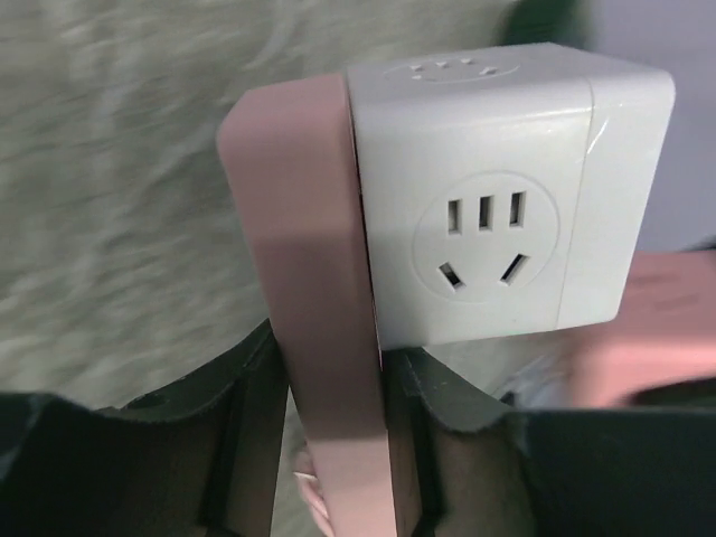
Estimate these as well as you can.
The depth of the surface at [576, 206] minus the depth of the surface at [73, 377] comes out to -0.110m.
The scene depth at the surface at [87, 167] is 0.189m.
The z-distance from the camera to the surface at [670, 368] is 0.129m.
